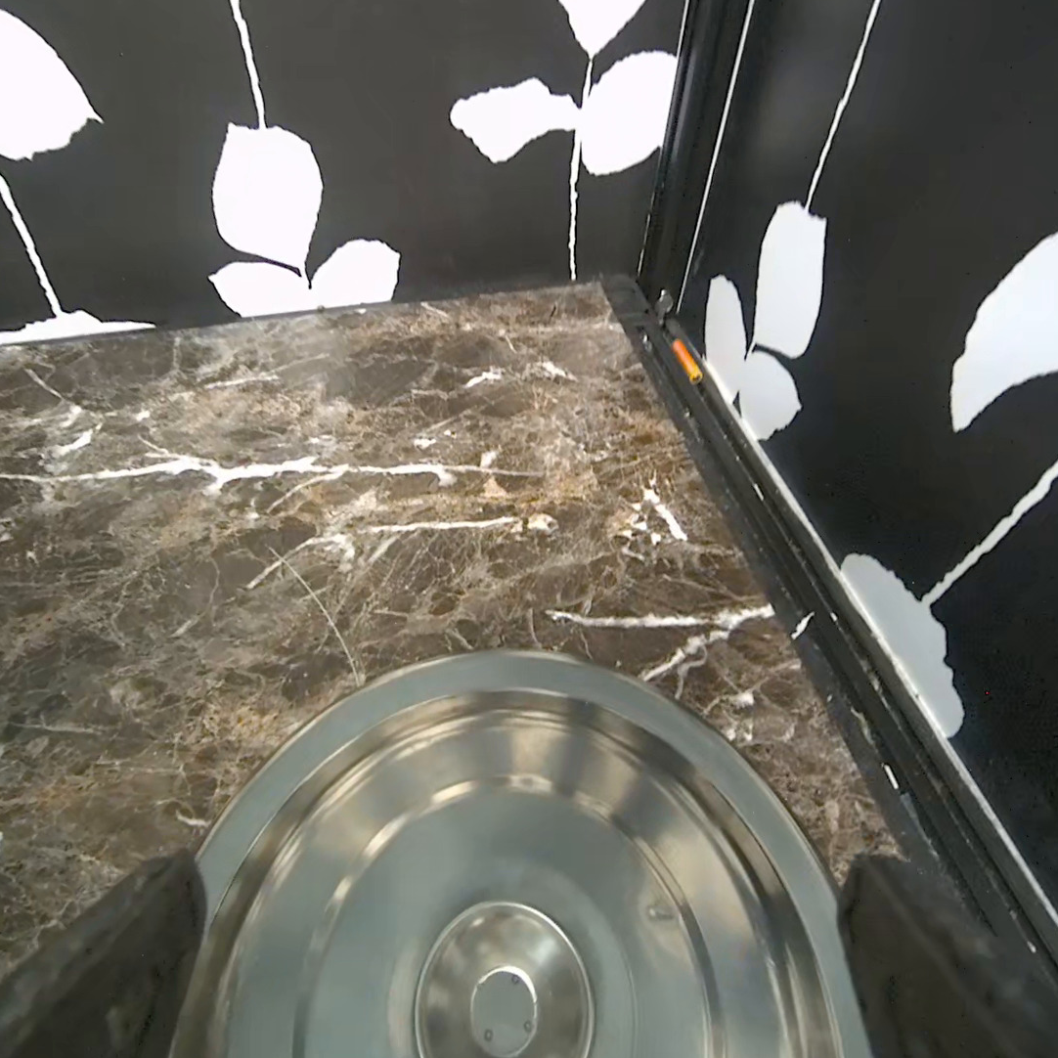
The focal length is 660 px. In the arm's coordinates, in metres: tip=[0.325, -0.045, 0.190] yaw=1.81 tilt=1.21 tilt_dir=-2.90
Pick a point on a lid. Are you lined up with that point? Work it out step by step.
Lid: pixel (354, 819)
Where the gripper would land if lowered vertically: (511, 1045)
Offset right in the image ≈ -0.065 m
Offset up in the image ≈ 0.067 m
Image right, in the arm's axes = (cos(yaw), sin(yaw)) = (cos(1.81), sin(1.81)) = (-0.237, 0.972)
Image up, in the arm's axes = (-sin(yaw), cos(yaw)) = (-0.972, -0.237)
Move = offset right × image right + offset up × image up = -0.065 × (-0.237, 0.972) + 0.067 × (-0.972, -0.237) = (-0.050, -0.079) m
Target = tip + move = (0.325, -0.045) + (-0.050, -0.079) = (0.275, -0.124) m
Distance to move = √((-0.050)² + (-0.079)²) = 0.093 m
Lined up (within 0.02 m)? 0.093 ≥ 0.02, so no
